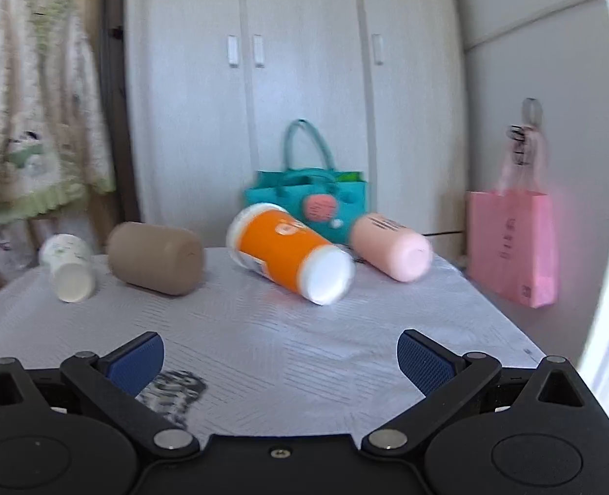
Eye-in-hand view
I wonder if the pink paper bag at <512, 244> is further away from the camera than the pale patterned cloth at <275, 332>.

Yes

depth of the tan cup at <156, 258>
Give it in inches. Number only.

14.4

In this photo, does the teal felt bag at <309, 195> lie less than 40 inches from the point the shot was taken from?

Yes

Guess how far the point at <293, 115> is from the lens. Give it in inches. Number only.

39.1

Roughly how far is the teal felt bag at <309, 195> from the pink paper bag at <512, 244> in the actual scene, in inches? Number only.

20.7

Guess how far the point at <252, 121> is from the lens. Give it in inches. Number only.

38.6

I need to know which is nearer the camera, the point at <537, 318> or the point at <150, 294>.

point at <150, 294>

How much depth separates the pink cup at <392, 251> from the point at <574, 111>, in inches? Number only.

8.2

